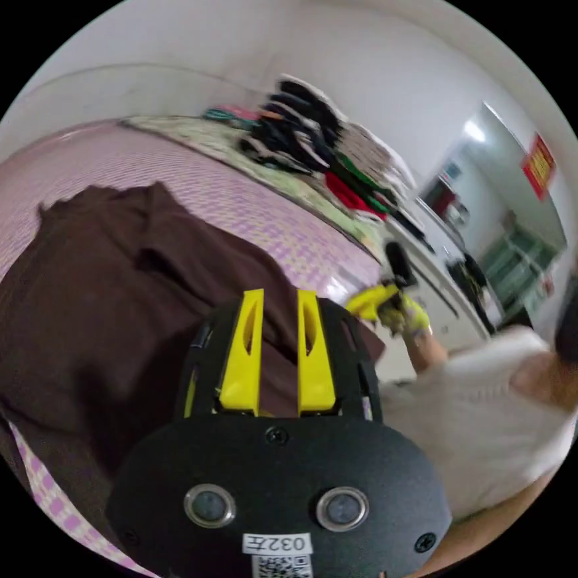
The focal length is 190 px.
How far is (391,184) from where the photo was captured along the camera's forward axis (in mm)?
617

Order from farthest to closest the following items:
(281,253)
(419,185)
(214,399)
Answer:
(419,185) > (281,253) > (214,399)

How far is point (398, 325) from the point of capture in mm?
342

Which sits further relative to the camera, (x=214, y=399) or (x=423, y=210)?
(x=423, y=210)

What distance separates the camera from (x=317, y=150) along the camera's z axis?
0.849 meters

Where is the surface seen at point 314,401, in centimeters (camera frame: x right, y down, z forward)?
(1.0, 4.1, 6.1)

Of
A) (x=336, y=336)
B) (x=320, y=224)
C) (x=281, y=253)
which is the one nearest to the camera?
(x=336, y=336)

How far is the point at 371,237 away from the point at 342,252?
240 millimetres

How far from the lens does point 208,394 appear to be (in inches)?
2.40

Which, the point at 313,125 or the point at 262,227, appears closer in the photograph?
the point at 262,227

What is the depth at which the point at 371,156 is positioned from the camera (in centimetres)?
57.2

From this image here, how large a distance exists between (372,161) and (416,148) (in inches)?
57.93

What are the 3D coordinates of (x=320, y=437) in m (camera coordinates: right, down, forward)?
(0.010, 0.044, 0.045)

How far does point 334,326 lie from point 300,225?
526mm

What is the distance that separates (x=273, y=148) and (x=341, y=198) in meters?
0.386

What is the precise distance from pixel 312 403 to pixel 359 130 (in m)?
0.877

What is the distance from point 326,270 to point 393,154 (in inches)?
21.29

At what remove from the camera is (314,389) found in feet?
0.214

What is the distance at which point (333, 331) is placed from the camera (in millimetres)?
90

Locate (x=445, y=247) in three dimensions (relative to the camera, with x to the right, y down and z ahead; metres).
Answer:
(1.861, -0.494, 1.732)

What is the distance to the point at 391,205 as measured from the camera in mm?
795

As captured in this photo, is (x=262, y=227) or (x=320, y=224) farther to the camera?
(x=320, y=224)

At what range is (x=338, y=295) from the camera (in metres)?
0.414
